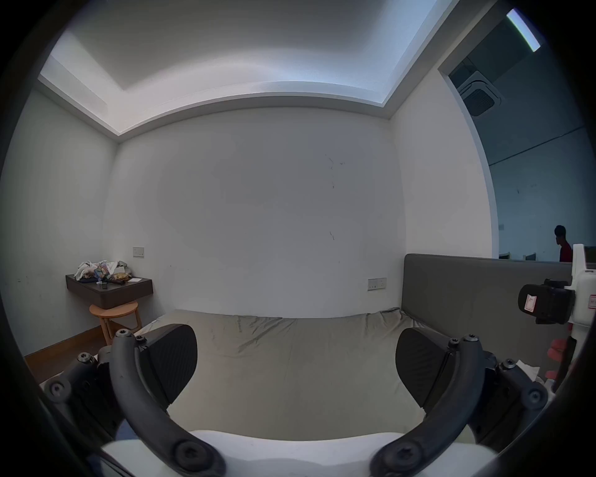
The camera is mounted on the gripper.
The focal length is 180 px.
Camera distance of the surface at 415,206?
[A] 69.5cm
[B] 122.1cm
B
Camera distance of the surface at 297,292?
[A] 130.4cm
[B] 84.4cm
A
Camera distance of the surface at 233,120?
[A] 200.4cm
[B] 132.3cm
B
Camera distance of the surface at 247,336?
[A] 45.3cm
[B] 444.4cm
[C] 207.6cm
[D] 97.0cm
D
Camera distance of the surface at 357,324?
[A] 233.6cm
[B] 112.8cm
B
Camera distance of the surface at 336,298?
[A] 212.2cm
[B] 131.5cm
B
